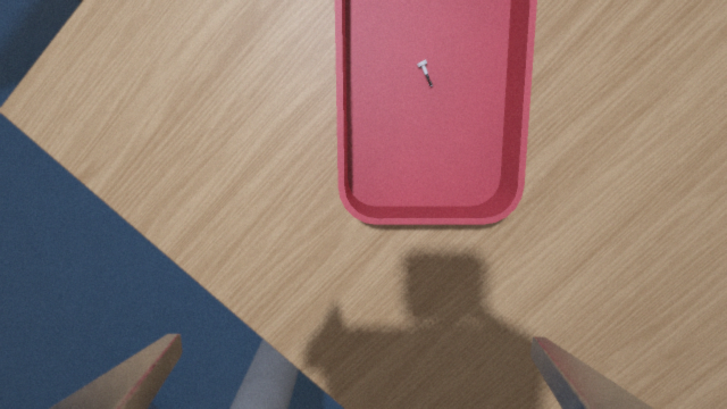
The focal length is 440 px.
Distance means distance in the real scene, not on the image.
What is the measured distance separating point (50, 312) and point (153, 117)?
1339 mm

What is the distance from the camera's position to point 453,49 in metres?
0.333

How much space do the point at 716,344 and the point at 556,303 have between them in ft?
0.482

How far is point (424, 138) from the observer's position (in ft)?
1.139

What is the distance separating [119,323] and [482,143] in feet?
4.517

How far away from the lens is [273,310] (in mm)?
382

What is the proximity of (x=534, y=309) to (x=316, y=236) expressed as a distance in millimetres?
198

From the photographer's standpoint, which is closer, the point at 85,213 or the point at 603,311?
the point at 603,311

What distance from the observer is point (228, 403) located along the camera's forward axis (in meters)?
1.403

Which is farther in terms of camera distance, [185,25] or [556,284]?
[556,284]

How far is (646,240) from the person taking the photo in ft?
1.195

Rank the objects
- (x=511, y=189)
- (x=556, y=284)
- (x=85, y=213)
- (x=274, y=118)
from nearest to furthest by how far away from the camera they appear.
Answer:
(x=511, y=189) < (x=274, y=118) < (x=556, y=284) < (x=85, y=213)

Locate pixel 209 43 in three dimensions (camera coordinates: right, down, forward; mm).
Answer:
(-119, -124, 338)

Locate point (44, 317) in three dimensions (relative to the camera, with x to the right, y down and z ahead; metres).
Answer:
(-0.983, 0.349, 1.352)

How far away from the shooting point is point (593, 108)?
0.343m

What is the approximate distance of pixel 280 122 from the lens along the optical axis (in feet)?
1.146

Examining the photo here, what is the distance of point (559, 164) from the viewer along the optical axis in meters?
0.353

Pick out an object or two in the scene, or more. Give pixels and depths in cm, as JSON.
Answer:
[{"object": "tray", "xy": [439, 126], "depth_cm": 34.5}, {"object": "bolt", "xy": [425, 71], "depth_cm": 33.2}]
